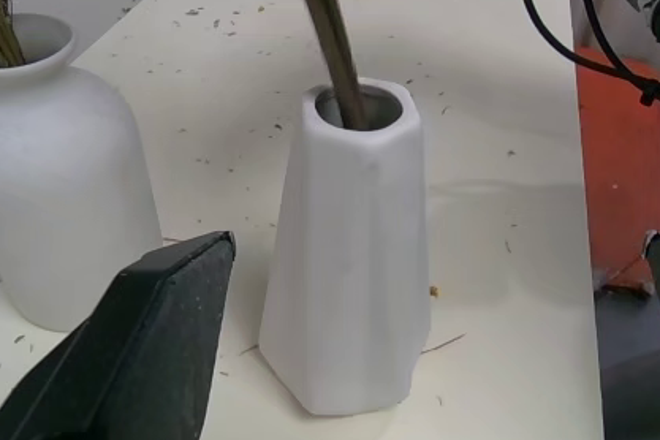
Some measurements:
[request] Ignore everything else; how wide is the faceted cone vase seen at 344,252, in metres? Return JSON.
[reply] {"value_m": 0.057}
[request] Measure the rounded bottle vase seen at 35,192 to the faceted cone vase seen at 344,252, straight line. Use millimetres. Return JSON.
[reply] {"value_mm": 124}
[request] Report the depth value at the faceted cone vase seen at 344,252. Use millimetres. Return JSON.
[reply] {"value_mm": 215}
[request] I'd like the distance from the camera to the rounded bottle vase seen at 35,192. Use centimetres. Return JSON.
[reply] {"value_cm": 23.8}
